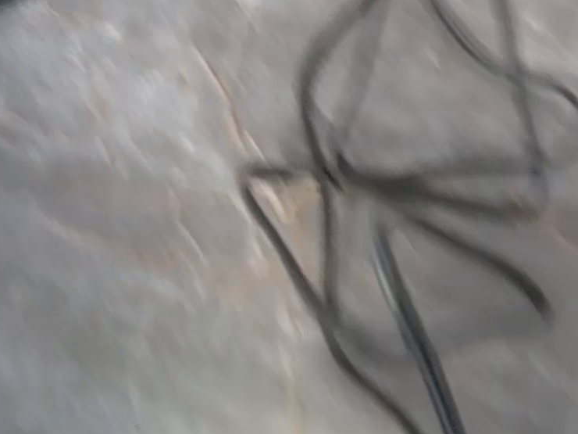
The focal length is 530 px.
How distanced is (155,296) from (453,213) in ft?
0.262

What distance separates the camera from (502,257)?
12.1 centimetres

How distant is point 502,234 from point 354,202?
3.7 centimetres

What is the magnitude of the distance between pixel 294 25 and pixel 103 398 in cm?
10.4

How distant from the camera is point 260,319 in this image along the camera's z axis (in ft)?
0.452

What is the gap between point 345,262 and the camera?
5.20 inches

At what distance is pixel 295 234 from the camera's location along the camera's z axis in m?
0.136

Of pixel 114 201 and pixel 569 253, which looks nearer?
pixel 569 253

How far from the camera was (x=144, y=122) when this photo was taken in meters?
0.150

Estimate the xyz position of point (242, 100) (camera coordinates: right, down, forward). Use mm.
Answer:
(-11, -29, 143)

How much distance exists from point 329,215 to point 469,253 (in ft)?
0.119

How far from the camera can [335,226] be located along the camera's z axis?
0.133 meters

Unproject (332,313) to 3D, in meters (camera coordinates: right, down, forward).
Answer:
(0.012, 0.022, 0.132)

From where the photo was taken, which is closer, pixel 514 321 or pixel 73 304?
pixel 514 321

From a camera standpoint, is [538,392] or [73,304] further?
[73,304]

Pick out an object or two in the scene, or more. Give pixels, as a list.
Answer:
- thin wire (439, 395)

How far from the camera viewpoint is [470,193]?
12.4 cm

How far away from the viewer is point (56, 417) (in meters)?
0.152
